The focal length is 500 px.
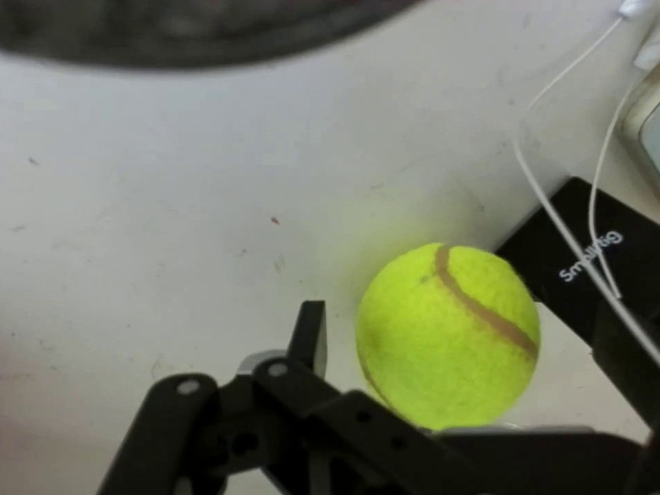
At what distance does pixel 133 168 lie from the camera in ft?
0.44

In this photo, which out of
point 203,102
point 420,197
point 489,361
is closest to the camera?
point 203,102

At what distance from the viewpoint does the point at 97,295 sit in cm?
15.0

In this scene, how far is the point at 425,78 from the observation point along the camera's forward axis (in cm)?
14.9

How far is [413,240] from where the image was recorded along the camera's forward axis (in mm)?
183

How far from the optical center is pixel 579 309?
0.16 meters

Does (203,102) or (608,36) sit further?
(608,36)

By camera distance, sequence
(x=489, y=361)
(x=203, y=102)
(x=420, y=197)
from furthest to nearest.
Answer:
(x=420, y=197) → (x=489, y=361) → (x=203, y=102)

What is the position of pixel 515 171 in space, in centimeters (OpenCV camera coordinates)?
(6.9, -2.8, 18.3)

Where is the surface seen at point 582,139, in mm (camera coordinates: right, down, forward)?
(96, -41, 186)

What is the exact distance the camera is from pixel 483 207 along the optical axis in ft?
0.61

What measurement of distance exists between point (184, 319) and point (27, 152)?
0.217 ft

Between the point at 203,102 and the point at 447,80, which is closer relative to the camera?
the point at 203,102

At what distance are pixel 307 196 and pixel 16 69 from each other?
0.08 m

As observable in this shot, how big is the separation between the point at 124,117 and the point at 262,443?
0.275 ft

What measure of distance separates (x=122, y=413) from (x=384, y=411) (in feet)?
0.40

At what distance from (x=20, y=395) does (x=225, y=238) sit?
78 mm

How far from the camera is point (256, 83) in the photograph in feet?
0.43

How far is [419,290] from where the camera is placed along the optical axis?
6.17 inches

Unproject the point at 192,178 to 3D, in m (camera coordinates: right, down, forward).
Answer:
(-0.037, -0.019, 0.141)

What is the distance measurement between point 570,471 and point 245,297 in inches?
4.43

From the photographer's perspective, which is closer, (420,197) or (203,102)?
(203,102)

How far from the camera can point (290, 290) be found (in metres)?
0.17
